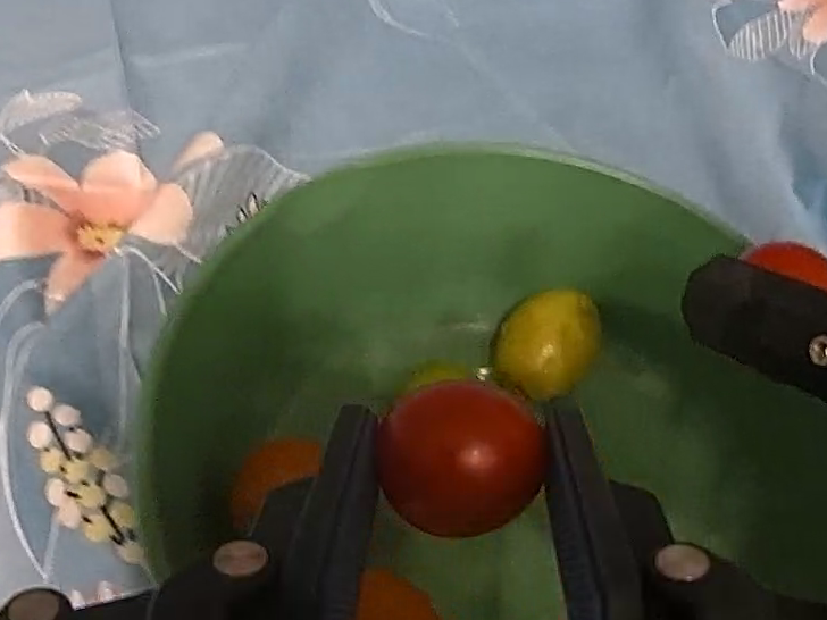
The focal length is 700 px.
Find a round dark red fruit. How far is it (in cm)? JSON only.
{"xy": [457, 446], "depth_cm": 10.8}
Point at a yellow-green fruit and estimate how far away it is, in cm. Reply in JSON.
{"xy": [545, 344], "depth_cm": 23.7}
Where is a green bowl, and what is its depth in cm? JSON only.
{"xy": [382, 267], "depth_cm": 23.2}
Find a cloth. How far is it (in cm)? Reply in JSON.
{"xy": [148, 22], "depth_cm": 34.9}
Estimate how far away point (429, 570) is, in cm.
19.9
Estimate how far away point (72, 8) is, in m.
0.35
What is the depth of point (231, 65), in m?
0.34
